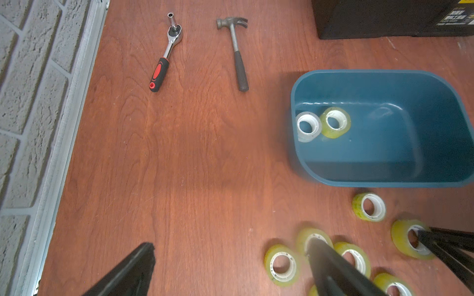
Question: narrower than 0.03 m, the roll near (333,112)?
Answer: No

Question: Which is the far one, the hammer near (229,22) or the roll near (333,112)?
Answer: The hammer is farther.

Question: distance camera the ratchet wrench near (175,34)
Answer: 0.346 m, roughly.

